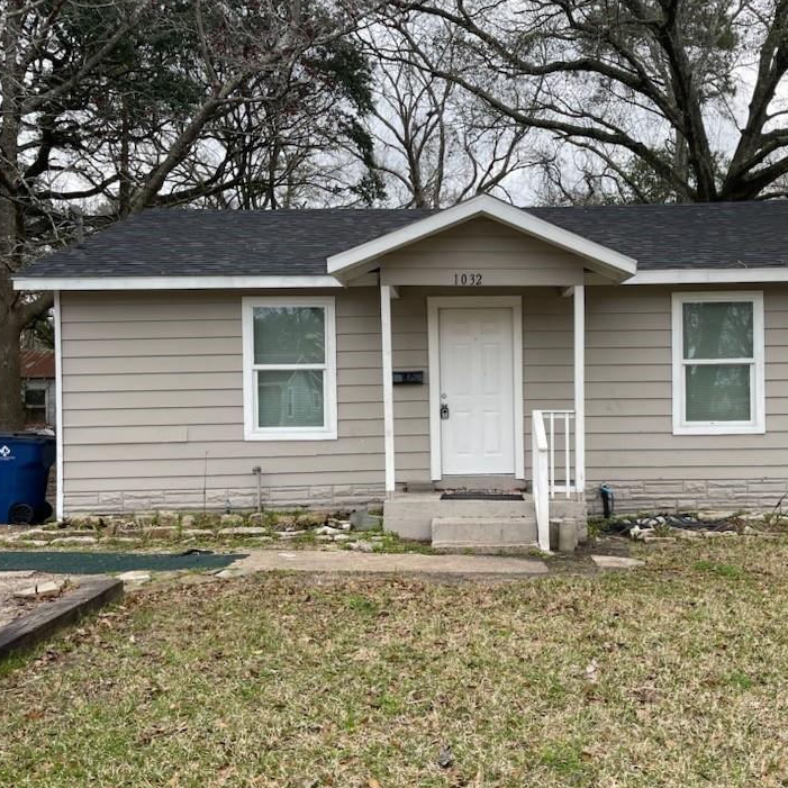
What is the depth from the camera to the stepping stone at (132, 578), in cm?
619.1
